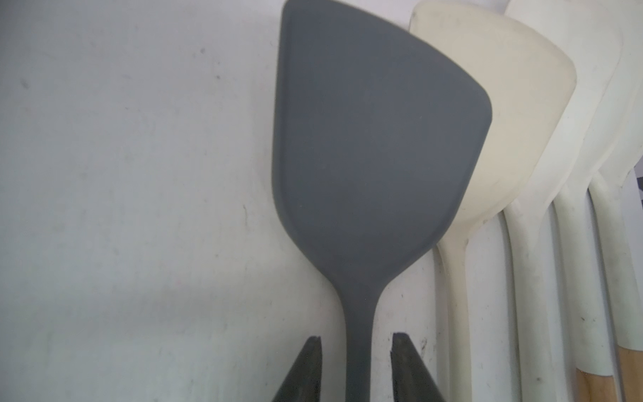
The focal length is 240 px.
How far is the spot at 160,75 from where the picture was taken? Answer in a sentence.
In camera coordinates, the spot at 160,75 has a depth of 109 mm.

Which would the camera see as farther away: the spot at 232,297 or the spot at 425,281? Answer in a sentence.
Between the spot at 425,281 and the spot at 232,297, the one that lies farther from the camera is the spot at 425,281.

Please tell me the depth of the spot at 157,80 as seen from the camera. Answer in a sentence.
Measured from the camera, the spot at 157,80 is 108 mm away.

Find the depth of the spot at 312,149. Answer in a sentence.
The spot at 312,149 lies at roughly 97 mm from the camera.

